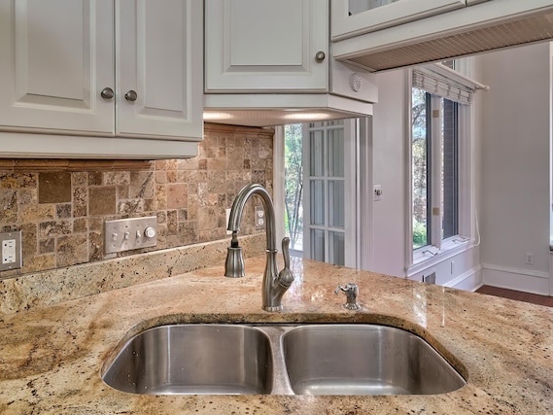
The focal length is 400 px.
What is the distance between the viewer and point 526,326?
105cm

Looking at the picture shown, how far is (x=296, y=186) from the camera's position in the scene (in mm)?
4071

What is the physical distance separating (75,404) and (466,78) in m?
4.05

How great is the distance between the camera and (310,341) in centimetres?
117

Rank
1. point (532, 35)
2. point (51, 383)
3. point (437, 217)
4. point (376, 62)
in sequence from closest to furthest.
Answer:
point (51, 383) → point (532, 35) → point (376, 62) → point (437, 217)

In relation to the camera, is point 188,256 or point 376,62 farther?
point 188,256

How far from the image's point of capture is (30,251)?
3.93ft

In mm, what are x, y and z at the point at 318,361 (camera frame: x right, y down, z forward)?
(122, 449, 1165)

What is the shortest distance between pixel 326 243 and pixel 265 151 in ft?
3.97

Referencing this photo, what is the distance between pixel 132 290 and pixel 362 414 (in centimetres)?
96

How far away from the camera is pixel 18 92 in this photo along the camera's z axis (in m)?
0.88

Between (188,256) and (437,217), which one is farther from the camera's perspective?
(437,217)

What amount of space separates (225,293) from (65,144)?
0.67 m

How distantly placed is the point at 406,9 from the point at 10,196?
4.03 feet

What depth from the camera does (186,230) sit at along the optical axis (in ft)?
5.30

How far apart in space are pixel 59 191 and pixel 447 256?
132 inches

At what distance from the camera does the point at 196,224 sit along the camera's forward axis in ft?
5.41

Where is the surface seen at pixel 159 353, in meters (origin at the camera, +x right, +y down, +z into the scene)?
(-0.34, 0.42, 1.16)

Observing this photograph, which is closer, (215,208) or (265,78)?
(265,78)

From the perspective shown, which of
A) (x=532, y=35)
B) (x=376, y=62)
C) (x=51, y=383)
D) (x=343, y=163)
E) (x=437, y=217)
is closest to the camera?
(x=51, y=383)

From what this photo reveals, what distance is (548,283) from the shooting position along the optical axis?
397cm

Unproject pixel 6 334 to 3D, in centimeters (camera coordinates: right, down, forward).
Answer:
(-68, 32, 102)

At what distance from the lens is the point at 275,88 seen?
4.11 feet
